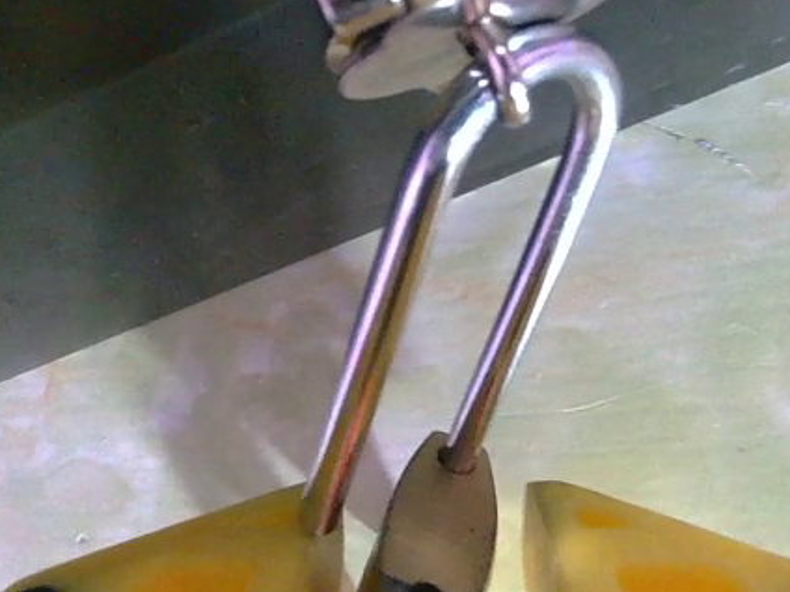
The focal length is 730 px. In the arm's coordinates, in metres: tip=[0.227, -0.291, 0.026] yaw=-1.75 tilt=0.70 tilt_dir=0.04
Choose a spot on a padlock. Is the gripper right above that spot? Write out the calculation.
Padlock: at (433, 546)
Where the gripper would land: (431, 473)
Gap right in the picture ≈ 0.002 m
Gap up in the picture ≈ -0.007 m
Picture right, in the arm's axes = (cos(yaw), sin(yaw)) = (cos(-1.75), sin(-1.75)) = (-0.178, -0.984)
Picture up, in the arm's axes = (-sin(yaw), cos(yaw)) = (0.984, -0.178)
Move = gap right · picture right + gap up · picture up = 0.002 · (-0.178, -0.984) + (-0.007) · (0.984, -0.178) = (-0.007, -0.001) m
Target = tip + move = (0.227, -0.291) + (-0.007, -0.001) = (0.220, -0.292) m
Length of the move = √((-0.007)² + (-0.001)²) = 0.007 m
Lined up (within 0.02 m)? 0.007 < 0.02, so yes
